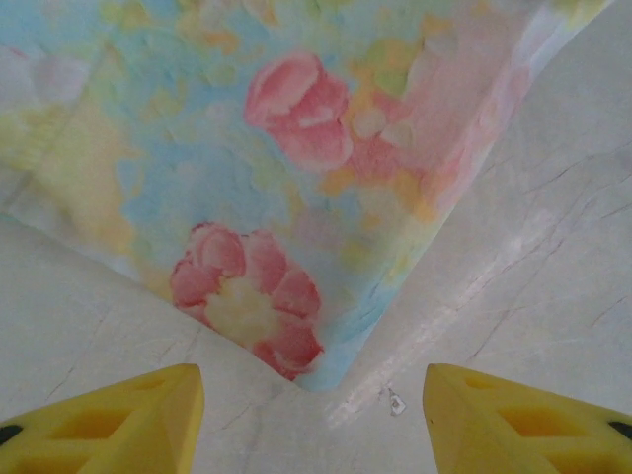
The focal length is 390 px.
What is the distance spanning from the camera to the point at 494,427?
62 millimetres

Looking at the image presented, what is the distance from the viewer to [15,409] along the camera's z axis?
0.143 metres

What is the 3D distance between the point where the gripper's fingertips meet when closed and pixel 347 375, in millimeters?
59

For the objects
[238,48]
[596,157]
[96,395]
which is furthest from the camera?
[596,157]

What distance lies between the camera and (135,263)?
13.1cm

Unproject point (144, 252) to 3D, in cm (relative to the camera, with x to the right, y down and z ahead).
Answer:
(-5.6, 0.5, 13.1)

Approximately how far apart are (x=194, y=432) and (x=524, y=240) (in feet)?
0.424

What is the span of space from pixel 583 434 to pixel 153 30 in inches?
5.98

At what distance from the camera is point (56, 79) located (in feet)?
0.422

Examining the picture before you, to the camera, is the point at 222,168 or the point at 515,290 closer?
the point at 222,168

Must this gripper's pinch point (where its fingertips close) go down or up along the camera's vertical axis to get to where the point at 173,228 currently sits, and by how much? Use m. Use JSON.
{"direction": "up", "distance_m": 0.038}

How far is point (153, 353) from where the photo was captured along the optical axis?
14.3 centimetres

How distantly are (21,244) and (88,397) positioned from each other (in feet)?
0.303

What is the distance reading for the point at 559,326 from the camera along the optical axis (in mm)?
150

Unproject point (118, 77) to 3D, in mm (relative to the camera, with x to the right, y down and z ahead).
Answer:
(-64, -54, 128)

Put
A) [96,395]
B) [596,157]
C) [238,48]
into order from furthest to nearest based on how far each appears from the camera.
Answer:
[596,157] → [238,48] → [96,395]

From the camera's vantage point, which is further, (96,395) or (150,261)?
(150,261)

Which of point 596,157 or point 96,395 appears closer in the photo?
point 96,395

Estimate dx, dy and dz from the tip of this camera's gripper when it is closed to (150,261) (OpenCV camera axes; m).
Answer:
(-0.055, -0.027, 0.038)

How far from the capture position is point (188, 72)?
0.407 ft

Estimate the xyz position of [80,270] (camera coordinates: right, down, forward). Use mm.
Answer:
(-83, 11, 138)

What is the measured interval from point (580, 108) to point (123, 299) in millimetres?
180

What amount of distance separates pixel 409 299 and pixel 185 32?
120mm

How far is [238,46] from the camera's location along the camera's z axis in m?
0.120

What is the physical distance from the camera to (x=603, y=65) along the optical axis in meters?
0.138

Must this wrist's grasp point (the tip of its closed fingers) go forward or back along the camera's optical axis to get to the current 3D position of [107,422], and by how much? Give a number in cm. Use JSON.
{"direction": "back", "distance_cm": 2.2}
